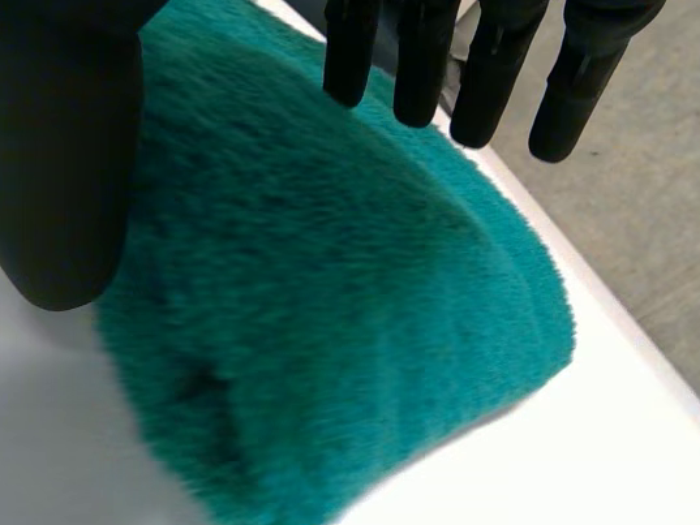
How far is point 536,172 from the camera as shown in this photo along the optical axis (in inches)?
30.18

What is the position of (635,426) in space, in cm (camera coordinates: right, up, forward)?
(17.7, -10.2, 31.9)

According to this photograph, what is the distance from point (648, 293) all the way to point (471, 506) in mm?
589

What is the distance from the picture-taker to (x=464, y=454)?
0.17 m

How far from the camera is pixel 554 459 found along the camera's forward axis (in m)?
0.21

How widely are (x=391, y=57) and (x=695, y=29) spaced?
0.44 m

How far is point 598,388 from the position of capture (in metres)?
0.32

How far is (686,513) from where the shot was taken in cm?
27.6

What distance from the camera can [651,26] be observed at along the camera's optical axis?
27.35 inches

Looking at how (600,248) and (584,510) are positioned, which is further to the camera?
(600,248)

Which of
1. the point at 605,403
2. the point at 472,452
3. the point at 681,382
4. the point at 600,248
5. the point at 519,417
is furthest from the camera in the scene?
the point at 600,248

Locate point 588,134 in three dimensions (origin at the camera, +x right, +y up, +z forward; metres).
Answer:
(0.333, 0.178, 0.725)

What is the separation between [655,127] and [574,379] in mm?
517

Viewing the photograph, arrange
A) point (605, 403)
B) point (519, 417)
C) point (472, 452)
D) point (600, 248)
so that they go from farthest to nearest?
point (600, 248) > point (605, 403) > point (519, 417) > point (472, 452)

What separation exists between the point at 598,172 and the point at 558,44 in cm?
21.9

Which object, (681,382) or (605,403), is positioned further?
(681,382)

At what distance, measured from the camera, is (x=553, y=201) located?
74.2 cm

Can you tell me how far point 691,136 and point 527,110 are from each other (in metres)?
0.23

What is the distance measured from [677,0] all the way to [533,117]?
0.721 feet

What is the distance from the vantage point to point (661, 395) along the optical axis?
438 mm

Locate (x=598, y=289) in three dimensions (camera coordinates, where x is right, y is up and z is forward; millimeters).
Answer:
(291, -32, 605)

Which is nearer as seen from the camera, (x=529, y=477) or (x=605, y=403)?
(x=529, y=477)

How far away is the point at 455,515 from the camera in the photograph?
0.15 metres
